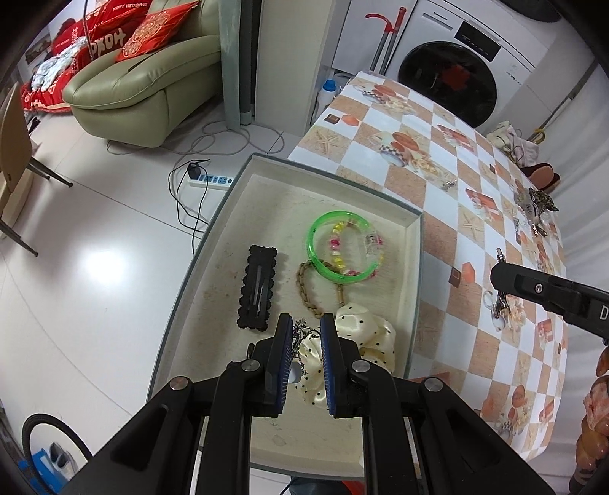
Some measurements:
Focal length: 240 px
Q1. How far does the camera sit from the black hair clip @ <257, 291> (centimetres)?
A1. 20.9 centimetres

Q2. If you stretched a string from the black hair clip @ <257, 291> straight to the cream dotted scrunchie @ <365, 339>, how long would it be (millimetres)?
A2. 104 millimetres

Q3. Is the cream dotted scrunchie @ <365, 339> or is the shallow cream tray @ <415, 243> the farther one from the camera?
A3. The shallow cream tray

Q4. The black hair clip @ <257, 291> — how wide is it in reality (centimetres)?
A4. 2.7 centimetres

